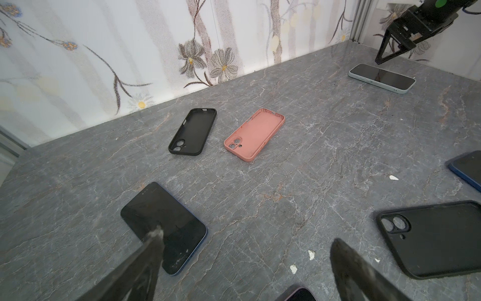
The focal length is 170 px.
Give the dark phone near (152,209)'s location relative to the fingertip point as (x, y, z) in millimetres; axes follow the camera with x right, y forward, z up.
(-153, 182, -43)
